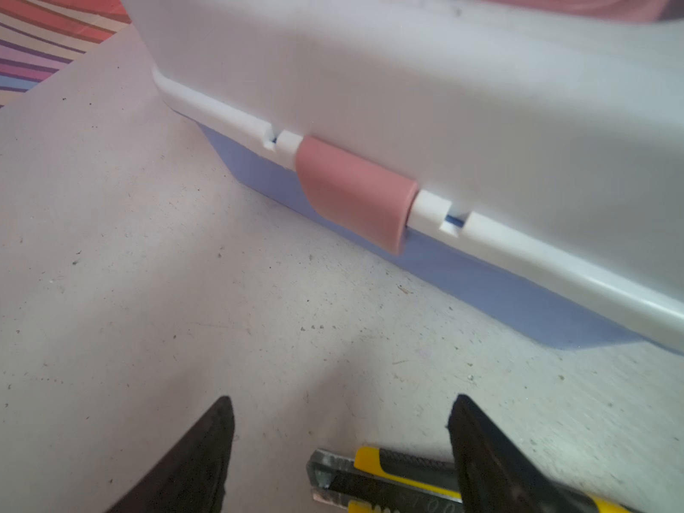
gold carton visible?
nope
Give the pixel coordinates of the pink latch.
353,191
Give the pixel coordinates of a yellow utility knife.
388,470
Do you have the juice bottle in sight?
nope
